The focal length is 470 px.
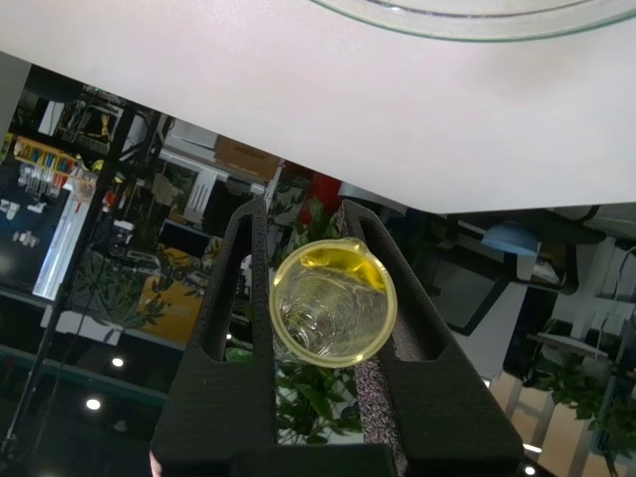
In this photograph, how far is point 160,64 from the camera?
1.040 feet

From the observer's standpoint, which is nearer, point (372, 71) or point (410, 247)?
point (372, 71)

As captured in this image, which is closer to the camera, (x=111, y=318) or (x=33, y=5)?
(x=33, y=5)

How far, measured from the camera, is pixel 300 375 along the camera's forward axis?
233.5 centimetres

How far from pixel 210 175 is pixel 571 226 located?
1.993 m

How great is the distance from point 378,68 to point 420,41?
0.037m

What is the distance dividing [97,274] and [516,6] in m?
3.949

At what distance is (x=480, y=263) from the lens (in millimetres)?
2202

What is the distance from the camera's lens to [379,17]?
106mm

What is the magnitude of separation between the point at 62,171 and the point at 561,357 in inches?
117.37

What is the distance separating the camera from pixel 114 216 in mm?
2329

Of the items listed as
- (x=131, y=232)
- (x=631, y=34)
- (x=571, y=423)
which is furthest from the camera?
(x=571, y=423)

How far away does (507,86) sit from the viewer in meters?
0.201

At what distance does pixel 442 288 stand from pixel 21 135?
1995 mm

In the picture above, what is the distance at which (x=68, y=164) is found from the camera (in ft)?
6.787

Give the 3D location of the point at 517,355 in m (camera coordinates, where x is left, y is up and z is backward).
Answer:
(-1.256, -0.742, -3.159)

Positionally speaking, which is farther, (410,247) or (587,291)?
(587,291)

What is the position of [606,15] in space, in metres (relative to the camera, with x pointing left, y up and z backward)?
(-0.049, 0.038, -0.086)

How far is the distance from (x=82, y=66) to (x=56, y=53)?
22 millimetres

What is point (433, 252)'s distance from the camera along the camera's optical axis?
2.206m

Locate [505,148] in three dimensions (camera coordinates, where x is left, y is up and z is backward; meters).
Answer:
(-0.100, 0.049, -0.267)

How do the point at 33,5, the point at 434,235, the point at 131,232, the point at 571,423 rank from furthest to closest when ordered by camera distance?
1. the point at 571,423
2. the point at 131,232
3. the point at 434,235
4. the point at 33,5

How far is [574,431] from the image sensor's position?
2.869 meters
